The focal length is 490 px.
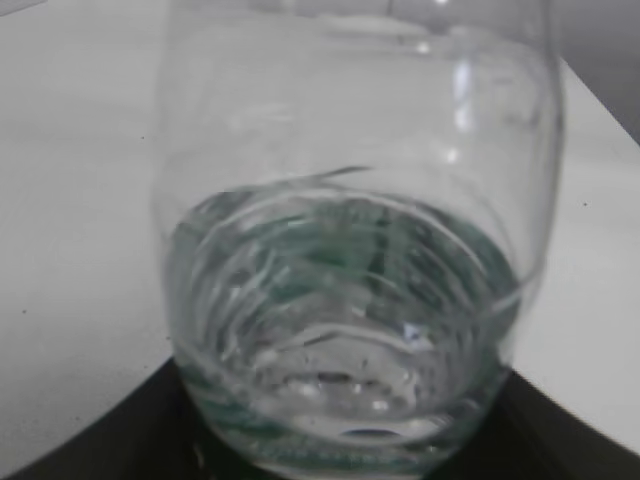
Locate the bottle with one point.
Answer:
[350,251]

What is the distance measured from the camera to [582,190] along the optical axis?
11.16 inches

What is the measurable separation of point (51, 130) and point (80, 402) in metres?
0.188

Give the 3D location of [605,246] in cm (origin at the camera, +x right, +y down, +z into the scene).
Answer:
(14.0, 1.1, 24.4)

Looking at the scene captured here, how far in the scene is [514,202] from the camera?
0.268m

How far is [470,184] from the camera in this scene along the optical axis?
280mm

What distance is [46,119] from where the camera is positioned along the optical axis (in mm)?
298

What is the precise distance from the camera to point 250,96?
13.36 inches

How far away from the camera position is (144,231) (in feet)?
0.742

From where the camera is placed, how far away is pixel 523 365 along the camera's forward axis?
0.185 meters

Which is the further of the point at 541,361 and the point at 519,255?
the point at 519,255

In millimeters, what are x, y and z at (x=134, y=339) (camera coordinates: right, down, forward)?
(-67, 42, 180)

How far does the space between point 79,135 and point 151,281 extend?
13.3 cm

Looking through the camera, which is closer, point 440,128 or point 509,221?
point 509,221

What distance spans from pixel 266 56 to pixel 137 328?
10.14 inches

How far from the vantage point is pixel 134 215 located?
0.235 m

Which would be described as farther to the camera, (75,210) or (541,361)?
(75,210)

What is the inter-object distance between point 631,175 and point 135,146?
295 millimetres
